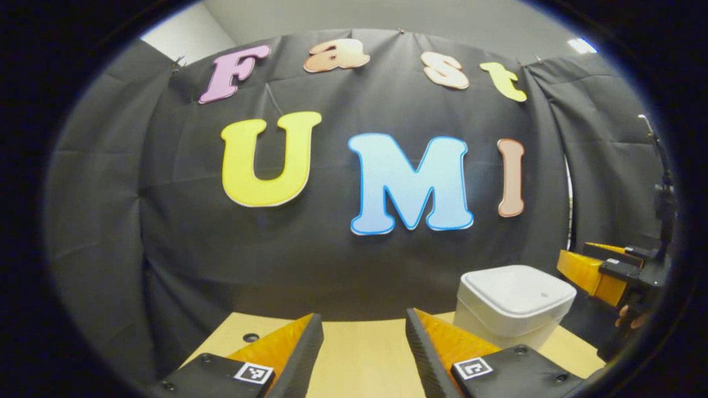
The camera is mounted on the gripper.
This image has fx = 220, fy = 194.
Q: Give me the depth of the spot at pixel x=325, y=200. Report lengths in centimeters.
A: 60.5cm.
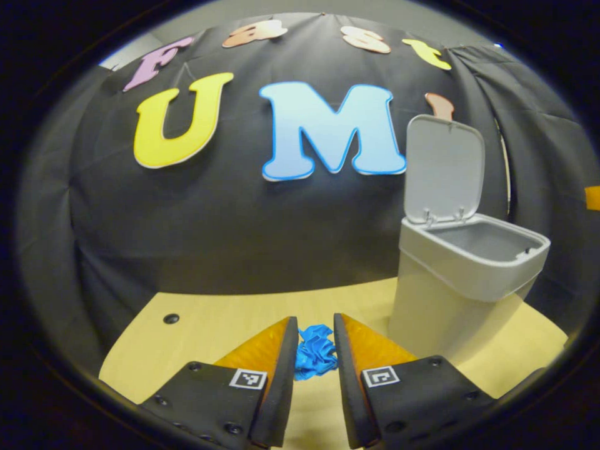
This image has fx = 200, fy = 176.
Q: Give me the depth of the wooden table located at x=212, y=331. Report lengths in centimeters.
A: 40.5cm.
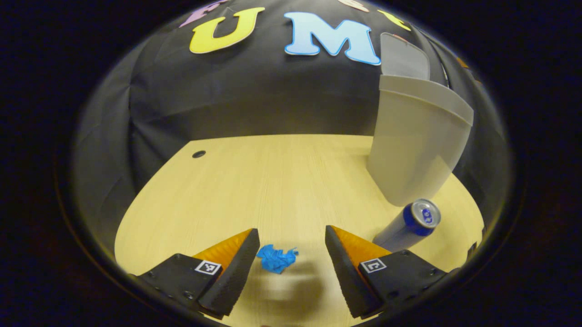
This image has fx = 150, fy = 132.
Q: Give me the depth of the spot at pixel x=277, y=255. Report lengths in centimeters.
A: 18.4cm.
